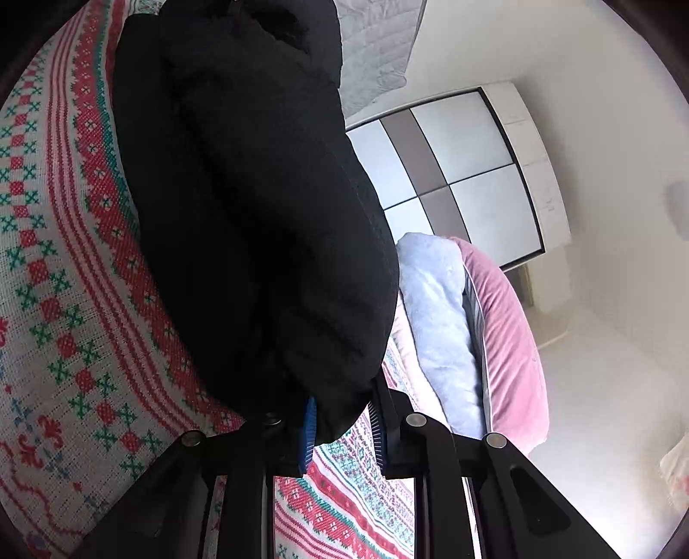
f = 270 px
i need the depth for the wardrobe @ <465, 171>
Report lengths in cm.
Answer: 190.3 centimeters, roughly.
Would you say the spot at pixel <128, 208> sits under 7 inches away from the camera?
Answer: Yes.
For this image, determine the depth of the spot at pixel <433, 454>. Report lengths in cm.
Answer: Its depth is about 6.1 centimeters.
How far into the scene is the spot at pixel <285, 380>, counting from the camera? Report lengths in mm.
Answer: Roughly 97 millimeters from the viewpoint.
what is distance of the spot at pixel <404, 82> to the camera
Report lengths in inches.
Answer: About 47.0 inches.
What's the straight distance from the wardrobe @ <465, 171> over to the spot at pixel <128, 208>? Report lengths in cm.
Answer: Estimated: 238.5 centimeters.
